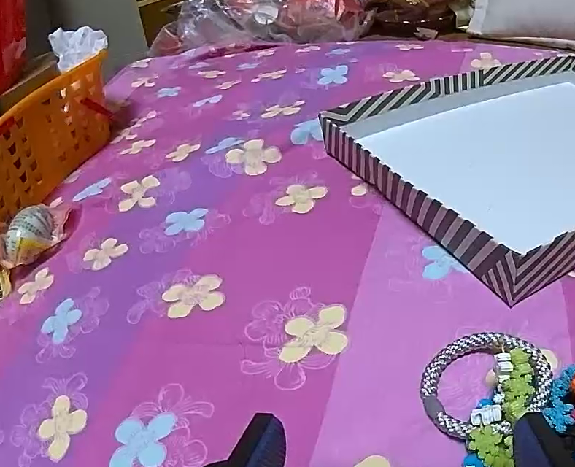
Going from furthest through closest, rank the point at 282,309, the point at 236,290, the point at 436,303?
1. the point at 236,290
2. the point at 282,309
3. the point at 436,303

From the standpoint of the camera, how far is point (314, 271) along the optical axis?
10.60 inches

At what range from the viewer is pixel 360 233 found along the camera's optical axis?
28.7 centimetres

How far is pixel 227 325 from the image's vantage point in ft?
0.821

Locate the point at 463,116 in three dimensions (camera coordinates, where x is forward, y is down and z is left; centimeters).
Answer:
(39.4, -11.6, -16.1)

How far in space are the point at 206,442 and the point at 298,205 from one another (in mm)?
187

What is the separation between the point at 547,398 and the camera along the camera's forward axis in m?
0.147

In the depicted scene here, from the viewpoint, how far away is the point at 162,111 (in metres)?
0.593

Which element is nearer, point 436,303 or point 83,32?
point 436,303

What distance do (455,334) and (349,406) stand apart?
65mm

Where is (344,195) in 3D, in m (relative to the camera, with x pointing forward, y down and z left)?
(0.329, -0.028, -0.041)

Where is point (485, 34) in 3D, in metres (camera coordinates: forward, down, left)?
(0.778, -0.417, -0.366)

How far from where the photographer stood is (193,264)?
0.995 ft

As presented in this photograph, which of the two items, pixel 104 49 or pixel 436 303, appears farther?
pixel 104 49

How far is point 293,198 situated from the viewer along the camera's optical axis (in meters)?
0.340

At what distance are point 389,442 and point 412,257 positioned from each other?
12.1 centimetres

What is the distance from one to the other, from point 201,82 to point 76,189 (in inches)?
11.11

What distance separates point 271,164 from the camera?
0.384 meters

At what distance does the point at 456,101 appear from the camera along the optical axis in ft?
1.324

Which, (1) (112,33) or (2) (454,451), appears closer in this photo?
(2) (454,451)

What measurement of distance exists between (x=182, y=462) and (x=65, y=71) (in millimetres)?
476

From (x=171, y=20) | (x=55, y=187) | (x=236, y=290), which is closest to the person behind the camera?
(x=236, y=290)

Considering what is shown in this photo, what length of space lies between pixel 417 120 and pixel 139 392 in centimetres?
32.4
